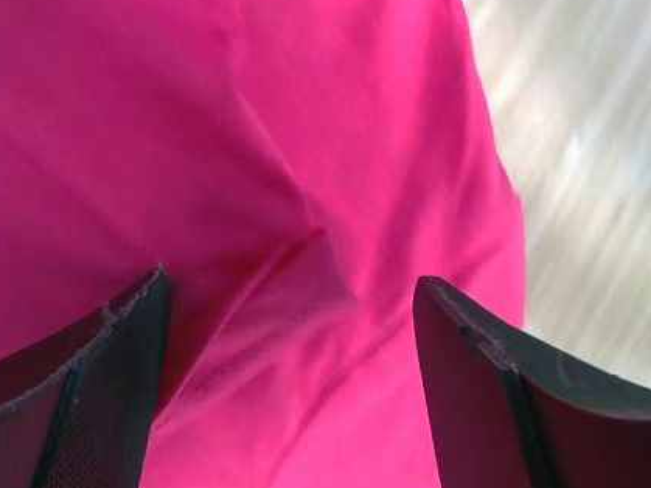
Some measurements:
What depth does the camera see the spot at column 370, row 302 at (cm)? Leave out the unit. 18.0
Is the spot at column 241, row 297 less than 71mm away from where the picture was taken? No.
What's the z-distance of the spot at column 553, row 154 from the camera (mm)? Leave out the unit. 224
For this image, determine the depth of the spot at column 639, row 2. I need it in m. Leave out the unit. 0.232
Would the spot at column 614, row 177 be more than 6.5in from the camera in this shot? Yes.
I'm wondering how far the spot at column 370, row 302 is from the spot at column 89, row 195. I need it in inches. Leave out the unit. 3.4
